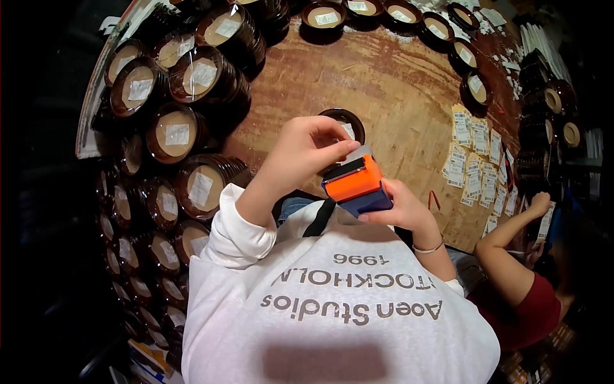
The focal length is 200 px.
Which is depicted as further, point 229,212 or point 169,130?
point 169,130

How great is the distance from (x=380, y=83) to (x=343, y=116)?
0.216 m

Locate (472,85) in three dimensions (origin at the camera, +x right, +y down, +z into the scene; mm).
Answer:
(579, -404, 469)

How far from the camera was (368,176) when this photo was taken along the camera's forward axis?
20.4 cm

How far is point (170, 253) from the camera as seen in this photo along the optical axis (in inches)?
17.47

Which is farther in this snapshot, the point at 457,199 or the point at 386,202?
the point at 457,199

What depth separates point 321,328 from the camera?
16.3cm

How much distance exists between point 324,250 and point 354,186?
11.1cm

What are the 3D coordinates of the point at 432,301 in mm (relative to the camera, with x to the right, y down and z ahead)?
(140, 130, 181)

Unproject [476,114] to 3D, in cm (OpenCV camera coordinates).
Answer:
(61.8, -30.9, 52.5)

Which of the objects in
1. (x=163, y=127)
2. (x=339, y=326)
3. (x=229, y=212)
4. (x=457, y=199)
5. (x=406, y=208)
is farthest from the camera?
(x=457, y=199)

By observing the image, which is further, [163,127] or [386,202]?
[163,127]

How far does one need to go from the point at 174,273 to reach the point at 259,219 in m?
0.440

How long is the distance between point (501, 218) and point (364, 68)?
0.845m

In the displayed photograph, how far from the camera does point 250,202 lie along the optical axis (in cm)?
21.4

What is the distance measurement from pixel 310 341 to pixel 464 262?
0.662 meters

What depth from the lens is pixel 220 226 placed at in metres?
0.229

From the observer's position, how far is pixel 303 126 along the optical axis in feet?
0.634

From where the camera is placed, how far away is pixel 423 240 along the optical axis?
0.278 m

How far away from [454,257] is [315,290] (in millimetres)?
614

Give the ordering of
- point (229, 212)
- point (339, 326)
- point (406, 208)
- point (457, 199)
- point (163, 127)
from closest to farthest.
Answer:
point (339, 326) < point (229, 212) < point (406, 208) < point (163, 127) < point (457, 199)

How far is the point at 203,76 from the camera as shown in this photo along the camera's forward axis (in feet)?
1.134

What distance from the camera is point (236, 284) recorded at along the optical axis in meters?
0.221
